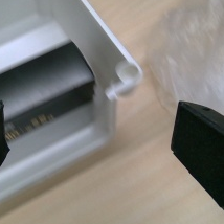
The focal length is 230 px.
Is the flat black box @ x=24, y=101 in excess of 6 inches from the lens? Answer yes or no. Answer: yes
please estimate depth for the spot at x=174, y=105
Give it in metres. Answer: It's about 0.26 metres away.
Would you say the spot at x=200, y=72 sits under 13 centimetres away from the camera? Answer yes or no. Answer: no
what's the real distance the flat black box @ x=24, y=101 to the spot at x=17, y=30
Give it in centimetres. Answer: It's about 14 centimetres.
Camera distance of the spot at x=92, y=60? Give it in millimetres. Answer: It's roughly 243 millimetres from the lens.
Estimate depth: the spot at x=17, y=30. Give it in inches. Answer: Estimated at 11 inches.
